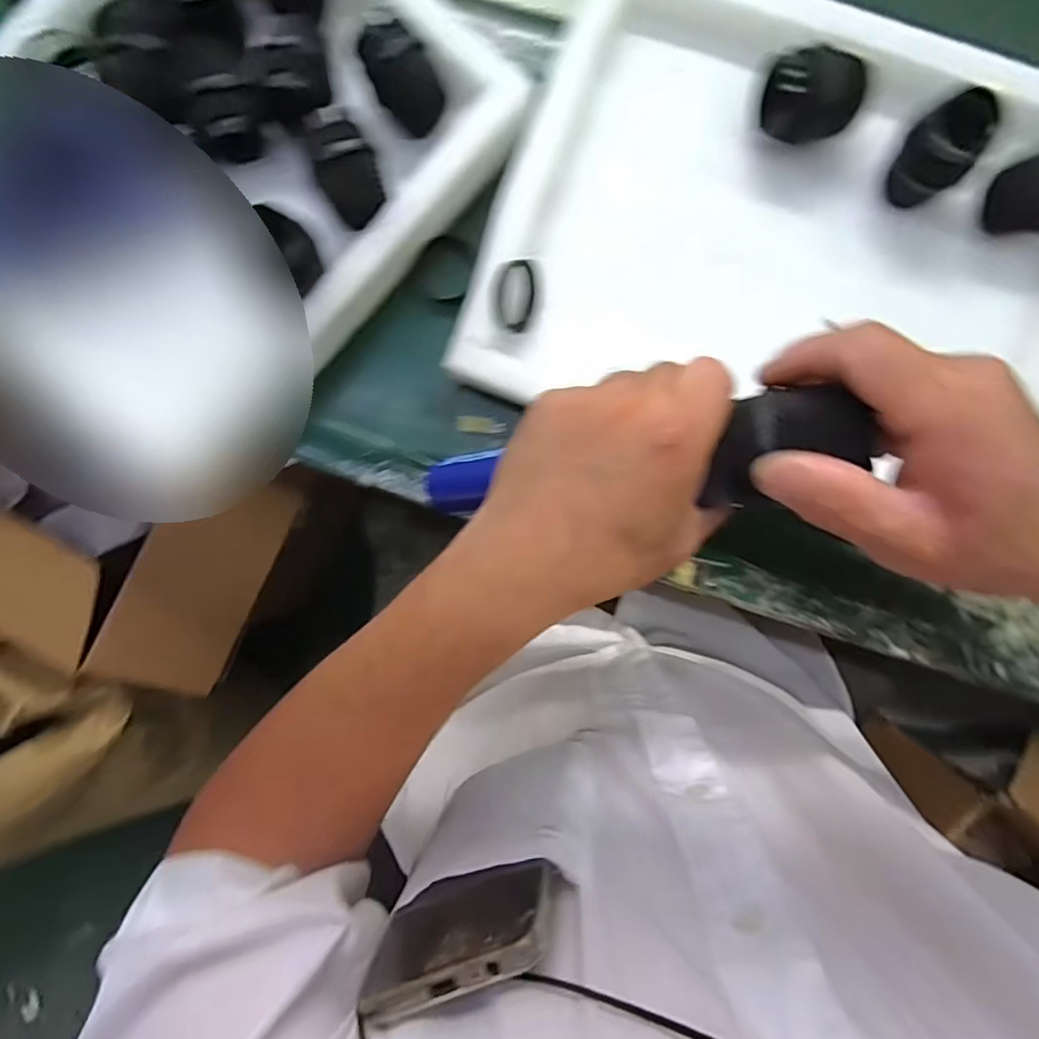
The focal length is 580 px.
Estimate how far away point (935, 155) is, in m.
0.321
